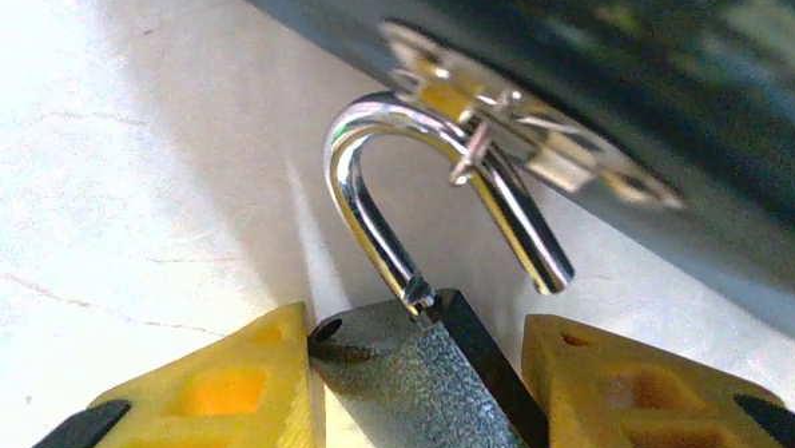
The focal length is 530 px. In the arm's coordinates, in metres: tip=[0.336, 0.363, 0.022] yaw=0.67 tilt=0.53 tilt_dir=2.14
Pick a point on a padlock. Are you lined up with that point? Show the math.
Padlock: at (417, 371)
Where the gripper would land: (429, 344)
Gap right in the picture ≈ -0.003 m
Gap up in the picture ≈ 0.001 m
Picture right, in the arm's axes = (cos(yaw), sin(yaw)) = (cos(0.67), sin(0.67)) = (0.784, 0.621)
Picture up, in the arm's axes = (-sin(yaw), cos(yaw)) = (-0.621, 0.784)
Move = gap right × picture right + gap up × picture up = -0.003 × (0.784, 0.621) + 0.001 × (-0.621, 0.784) = (-0.003, -0.001) m
Target = tip + move = (0.336, 0.363) + (-0.003, -0.001) = (0.333, 0.362) m
Distance to move = √((-0.003)² + (-0.001)²) = 0.003 m
Lined up (within 0.02 m)? 0.003 < 0.02, so yes
